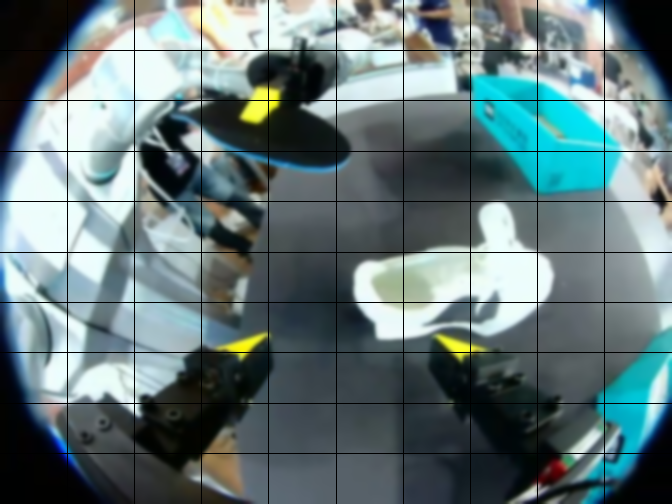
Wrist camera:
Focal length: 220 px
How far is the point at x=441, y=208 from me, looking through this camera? 15.0 inches.
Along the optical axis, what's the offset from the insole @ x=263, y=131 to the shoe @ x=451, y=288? 1.8 inches.
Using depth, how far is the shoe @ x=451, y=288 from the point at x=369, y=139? 20.5 inches.
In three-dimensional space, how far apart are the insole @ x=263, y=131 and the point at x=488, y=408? 9.0 inches.
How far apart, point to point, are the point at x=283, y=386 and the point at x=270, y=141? 13.6 inches.
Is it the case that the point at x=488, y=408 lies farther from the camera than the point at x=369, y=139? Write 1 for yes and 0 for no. 0
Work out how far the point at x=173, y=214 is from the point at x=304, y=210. 36.7 inches.
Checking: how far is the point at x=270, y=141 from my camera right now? 6.1 inches.
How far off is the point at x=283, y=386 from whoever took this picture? 12.2 inches.
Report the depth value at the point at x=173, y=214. 34.8 inches.
